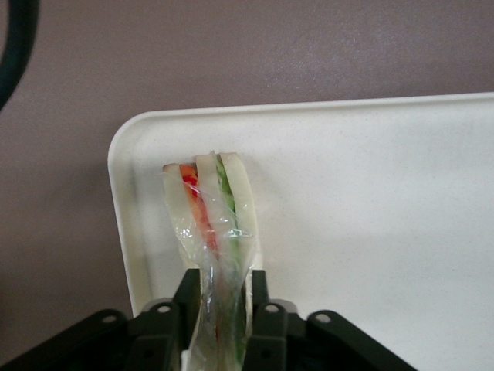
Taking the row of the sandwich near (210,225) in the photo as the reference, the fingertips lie below it.
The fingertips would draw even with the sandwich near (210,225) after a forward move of 6 mm.
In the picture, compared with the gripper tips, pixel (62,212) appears higher.
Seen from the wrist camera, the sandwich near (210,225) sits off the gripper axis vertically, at 32 mm up.
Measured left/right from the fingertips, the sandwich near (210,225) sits 9 mm left.
